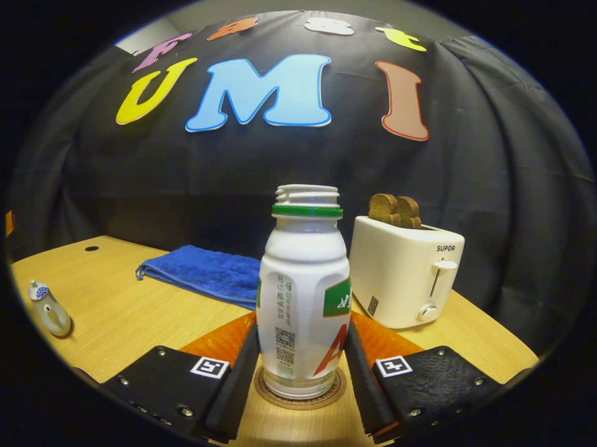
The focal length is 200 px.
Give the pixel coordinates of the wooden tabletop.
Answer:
(150, 323)

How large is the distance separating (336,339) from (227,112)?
19.98 inches

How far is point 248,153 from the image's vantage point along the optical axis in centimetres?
39.9

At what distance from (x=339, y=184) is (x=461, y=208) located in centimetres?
34.8

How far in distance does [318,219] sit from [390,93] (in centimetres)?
52.4

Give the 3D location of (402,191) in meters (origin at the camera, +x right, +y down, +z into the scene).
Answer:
(0.241, -0.085, 0.410)

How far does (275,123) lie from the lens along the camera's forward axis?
38.3 centimetres

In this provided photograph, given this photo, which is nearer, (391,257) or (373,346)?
(373,346)

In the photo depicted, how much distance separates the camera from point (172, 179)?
420mm

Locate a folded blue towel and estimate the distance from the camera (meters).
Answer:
[200,272], 0.336 meters

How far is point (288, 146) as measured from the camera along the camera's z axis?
39.6 cm

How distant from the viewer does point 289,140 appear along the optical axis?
393 mm

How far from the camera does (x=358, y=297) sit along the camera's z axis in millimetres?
317

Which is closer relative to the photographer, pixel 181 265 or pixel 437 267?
pixel 437 267

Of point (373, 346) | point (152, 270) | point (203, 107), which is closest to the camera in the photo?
point (373, 346)

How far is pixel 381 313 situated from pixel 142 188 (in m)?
0.65

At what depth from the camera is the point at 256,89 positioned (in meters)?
0.37

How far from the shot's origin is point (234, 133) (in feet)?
1.28

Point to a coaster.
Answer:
(300, 405)

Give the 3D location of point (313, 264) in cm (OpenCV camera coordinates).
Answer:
(0.6, 2.1, 8.5)

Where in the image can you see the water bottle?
(303, 298)
